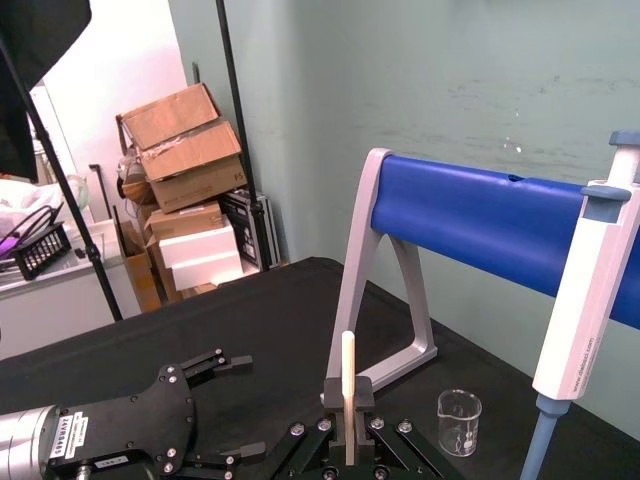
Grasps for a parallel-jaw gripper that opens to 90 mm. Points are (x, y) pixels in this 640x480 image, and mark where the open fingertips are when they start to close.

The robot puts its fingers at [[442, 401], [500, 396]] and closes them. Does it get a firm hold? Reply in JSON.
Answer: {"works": false, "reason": "slips"}

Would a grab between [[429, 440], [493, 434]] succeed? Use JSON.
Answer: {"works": true}

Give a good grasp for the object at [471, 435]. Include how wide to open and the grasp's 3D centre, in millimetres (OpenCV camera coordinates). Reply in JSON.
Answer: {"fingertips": [[426, 419], [490, 432]], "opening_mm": 60, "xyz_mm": [130, 175, 380]}

